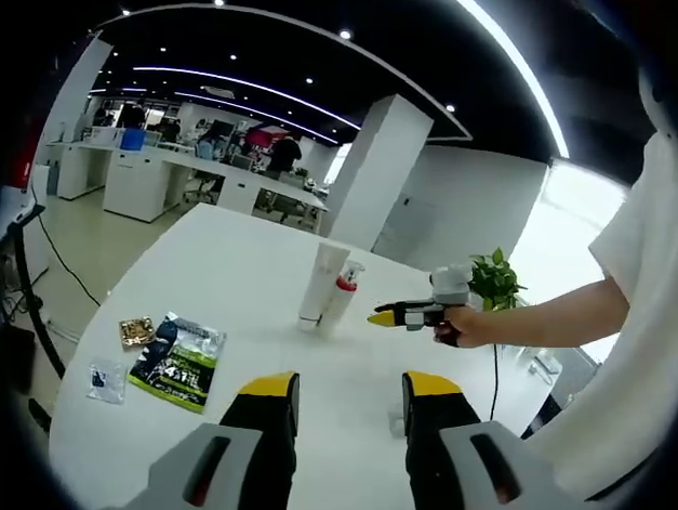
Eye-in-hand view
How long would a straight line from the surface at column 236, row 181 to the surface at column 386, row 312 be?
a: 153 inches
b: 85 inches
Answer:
b
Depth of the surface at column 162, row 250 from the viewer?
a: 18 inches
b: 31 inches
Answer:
a
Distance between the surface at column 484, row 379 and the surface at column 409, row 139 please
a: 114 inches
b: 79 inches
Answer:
a
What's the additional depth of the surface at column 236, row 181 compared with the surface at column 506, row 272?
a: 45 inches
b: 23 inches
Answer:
a
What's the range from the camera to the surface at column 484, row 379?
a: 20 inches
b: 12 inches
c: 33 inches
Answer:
a
